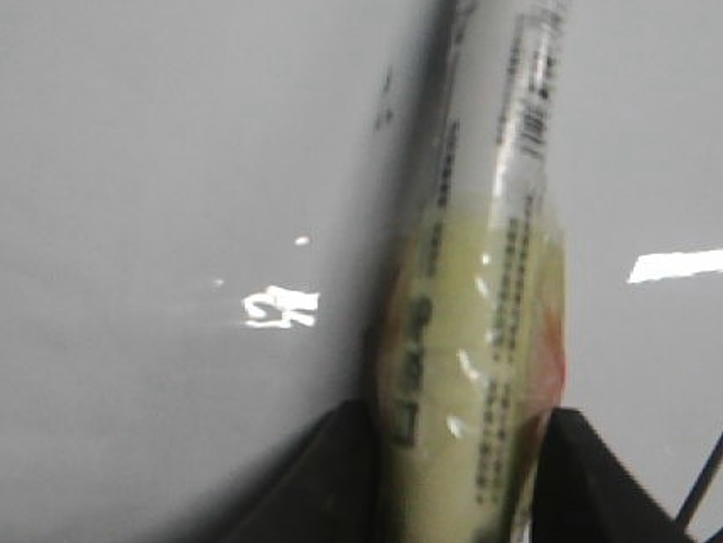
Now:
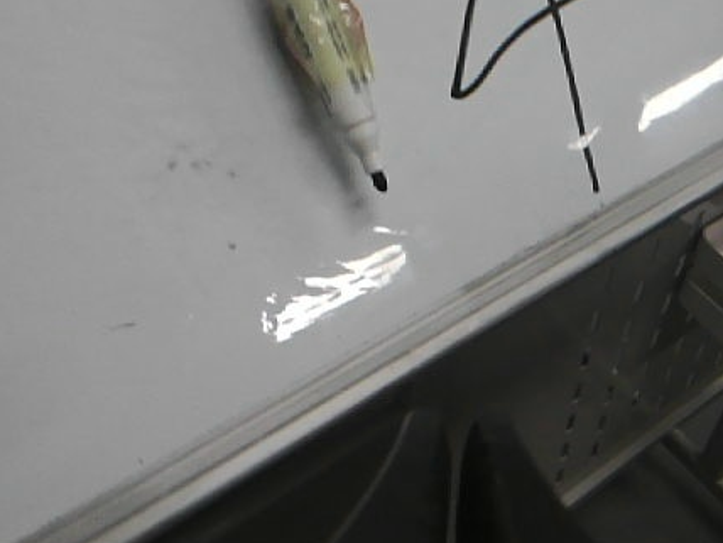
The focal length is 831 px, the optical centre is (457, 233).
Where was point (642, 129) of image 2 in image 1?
out of view
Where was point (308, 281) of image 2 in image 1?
out of view
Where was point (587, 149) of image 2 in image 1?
out of view
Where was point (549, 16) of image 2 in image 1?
out of view
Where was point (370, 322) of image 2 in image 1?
out of view
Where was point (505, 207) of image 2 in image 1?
out of view
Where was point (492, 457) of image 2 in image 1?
on the gripper
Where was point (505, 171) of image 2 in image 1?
out of view
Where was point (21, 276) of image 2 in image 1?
out of view
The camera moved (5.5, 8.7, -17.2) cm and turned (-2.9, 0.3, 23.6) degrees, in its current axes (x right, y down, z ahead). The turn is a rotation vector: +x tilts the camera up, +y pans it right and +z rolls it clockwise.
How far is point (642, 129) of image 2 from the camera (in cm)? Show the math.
In image 1: out of view, so can't triangulate
Depth by eye ~ 36.4 cm
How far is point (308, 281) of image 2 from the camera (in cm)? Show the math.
In image 1: out of view, so can't triangulate
Depth by eye ~ 29.9 cm
